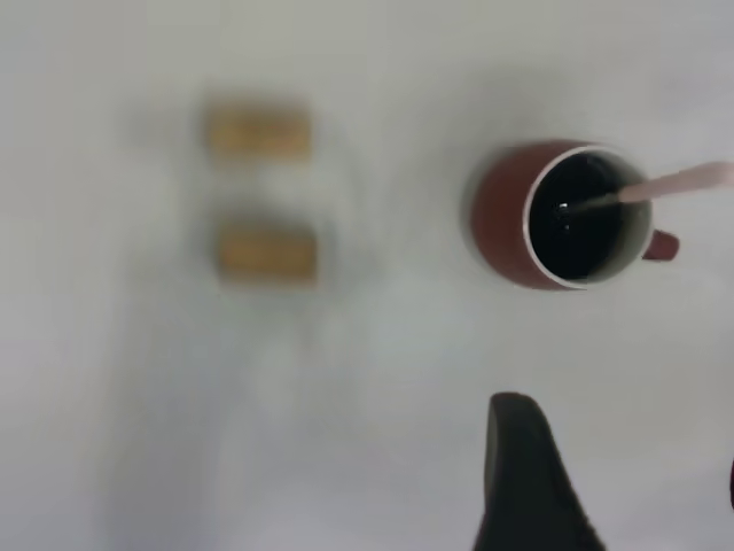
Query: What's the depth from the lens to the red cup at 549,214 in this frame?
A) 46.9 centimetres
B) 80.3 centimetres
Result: A
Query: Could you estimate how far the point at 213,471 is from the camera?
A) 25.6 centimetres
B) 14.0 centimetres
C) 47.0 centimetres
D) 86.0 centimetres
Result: C
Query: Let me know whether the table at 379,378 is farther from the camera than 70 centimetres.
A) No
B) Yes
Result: A
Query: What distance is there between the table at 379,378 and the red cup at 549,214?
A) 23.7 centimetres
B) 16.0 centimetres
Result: B
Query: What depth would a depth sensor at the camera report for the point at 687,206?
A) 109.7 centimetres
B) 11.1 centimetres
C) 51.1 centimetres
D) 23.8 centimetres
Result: C
